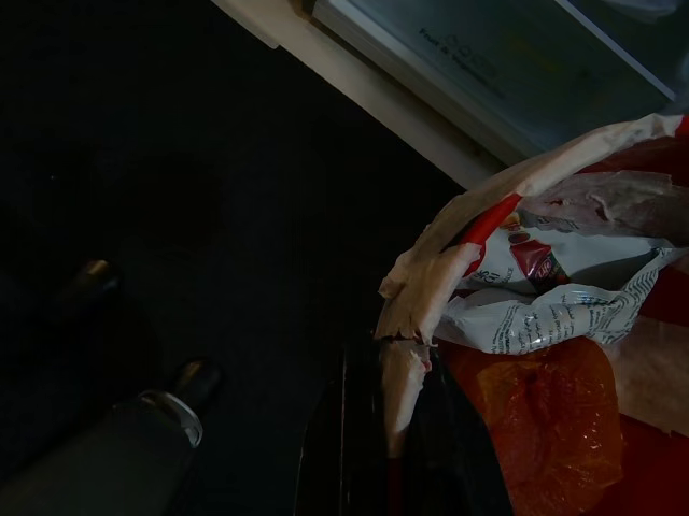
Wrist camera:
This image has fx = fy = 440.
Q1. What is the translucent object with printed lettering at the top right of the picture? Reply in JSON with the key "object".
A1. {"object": "fruit and vegetable drawer"}

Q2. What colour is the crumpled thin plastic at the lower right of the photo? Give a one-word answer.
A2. Orange

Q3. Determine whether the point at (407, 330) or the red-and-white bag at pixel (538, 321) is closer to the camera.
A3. the point at (407, 330)

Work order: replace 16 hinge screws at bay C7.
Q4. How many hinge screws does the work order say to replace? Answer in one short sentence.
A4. The work order says to replace 16 hinge screws.

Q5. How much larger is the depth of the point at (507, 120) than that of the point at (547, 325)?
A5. 645 millimetres

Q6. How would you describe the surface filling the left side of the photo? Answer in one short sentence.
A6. It is a very dark, almost black surface.

